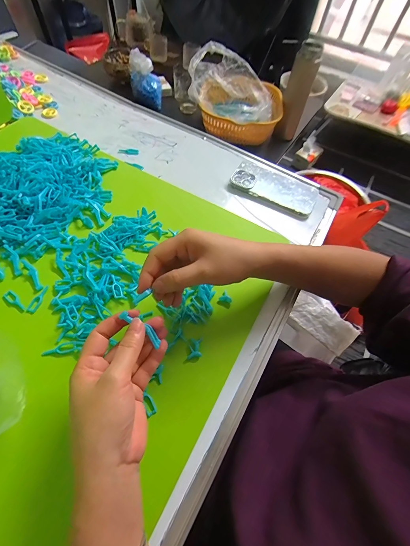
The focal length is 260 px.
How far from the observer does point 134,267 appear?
374 millimetres

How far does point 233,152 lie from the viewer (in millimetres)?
538

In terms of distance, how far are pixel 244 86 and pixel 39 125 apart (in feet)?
1.734

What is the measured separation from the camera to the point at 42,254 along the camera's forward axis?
37.7 cm

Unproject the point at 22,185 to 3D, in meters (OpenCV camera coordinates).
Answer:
(-0.280, -0.135, 0.397)

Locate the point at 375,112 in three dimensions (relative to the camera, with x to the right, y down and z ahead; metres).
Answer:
(0.691, -0.651, 1.047)

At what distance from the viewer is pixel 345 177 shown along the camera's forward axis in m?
1.028

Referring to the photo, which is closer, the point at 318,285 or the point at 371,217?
the point at 318,285

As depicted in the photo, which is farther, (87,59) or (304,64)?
(87,59)

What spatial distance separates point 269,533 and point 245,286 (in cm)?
25.7

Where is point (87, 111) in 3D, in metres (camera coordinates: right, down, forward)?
(-0.257, -0.352, 0.563)

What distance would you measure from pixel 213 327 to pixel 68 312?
0.616ft

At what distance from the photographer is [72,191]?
0.423 meters

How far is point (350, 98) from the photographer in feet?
3.571

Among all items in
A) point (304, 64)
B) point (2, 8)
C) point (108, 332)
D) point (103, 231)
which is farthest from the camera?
point (2, 8)

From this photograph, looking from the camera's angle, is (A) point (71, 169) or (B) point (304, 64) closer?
(A) point (71, 169)

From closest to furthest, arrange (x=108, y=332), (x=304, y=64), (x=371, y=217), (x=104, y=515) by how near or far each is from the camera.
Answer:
(x=104, y=515) → (x=108, y=332) → (x=304, y=64) → (x=371, y=217)

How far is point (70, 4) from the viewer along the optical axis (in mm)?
1118

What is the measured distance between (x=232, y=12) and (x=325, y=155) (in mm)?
787

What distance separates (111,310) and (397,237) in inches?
46.55

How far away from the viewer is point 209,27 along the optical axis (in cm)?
129.8

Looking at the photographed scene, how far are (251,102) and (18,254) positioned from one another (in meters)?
0.701

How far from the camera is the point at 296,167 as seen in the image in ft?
4.213
